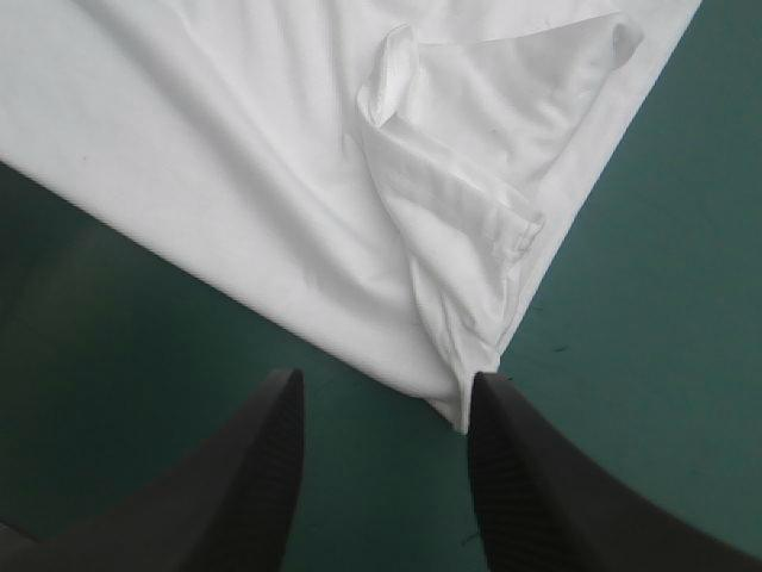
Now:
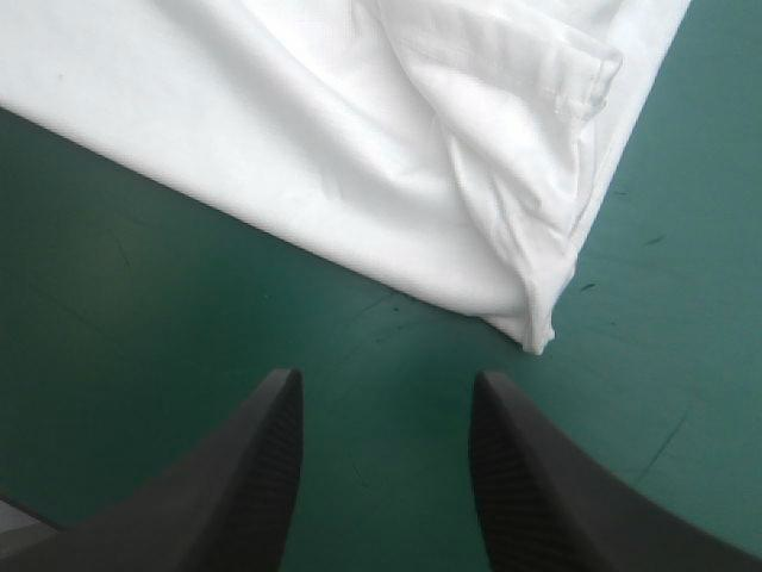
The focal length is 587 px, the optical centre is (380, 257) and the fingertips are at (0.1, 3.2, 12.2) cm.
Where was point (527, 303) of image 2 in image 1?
[459, 395]
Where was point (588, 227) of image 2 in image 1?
[512, 334]
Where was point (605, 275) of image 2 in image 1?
[520, 372]
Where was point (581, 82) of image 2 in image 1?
[513, 236]
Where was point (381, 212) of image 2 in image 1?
[350, 306]
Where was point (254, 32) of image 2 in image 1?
[259, 146]
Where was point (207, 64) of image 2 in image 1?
[216, 166]
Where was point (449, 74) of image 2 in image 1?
[415, 209]
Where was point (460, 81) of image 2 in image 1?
[423, 216]
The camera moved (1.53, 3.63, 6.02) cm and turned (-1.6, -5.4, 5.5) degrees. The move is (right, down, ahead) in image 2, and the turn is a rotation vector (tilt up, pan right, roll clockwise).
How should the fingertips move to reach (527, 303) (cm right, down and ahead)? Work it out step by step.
In image 1: (459, 395)
Lens distortion: small
Without the rotation = (459, 395) rotated by (1.6, 5.4, -5.5) degrees = (528, 369)
Disparity in y = 369 - 303 = 66 px
Pixels from centre = 369 - 257 = 112 px
Depth = (focal length × move down - pixels from centre × move ahead) / disparity = (587 × 3.63 - 112 × 6.02) / 66 = (2130.81 - 674.24) / 66 = 1456.57 / 66 = 22.1 cm
Right of the camera = (x - centre x) × depth / focal length = (527 - 380) × 22.1 / 587 = 5.5 cm
Down from the camera = (y - centre y) × depth / focal length = (303 - 257) × 22.1 / 587 = 1.7 cm
From the fingertips = (right, down, depth) - fingertips = (5.5, 1.7, 22.1) - (0.1, 3.2, 12.2) = (5.4, -1.5, 9.9) cm
Between the fingers? no
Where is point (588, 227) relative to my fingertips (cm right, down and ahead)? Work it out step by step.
In image 1: (512, 334)
Lens distortion: small
Without the rotation = (512, 334) rotated by (1.6, 5.4, -5.5) degrees = (577, 303)
Disparity in y = 303 - 227 = 76 px
Pixels from centre = 303 - 257 = 46 px
Depth = (focal length × move down - pixels from centre × move ahead) / disparity = (587 × 3.63 - 46 × 6.02) / 76 = (2130.81 - 276.92) / 76 = 1853.89 / 76 = 24.4 cm
Right of the camera = (x - centre x) × depth / focal length = (588 - 380) × 24.4 / 587 = 8.6 cm
Down from the camera = (y - centre y) × depth / focal length = (227 - 257) × 24.4 / 587 = -1.2 cm
From the fingertips = (right, down, depth) - fingertips = (8.6, -1.2, 24.4) - (0.1, 3.2, 12.2) = (8.5, -4.4, 12.2) cm
Between the fingers? no
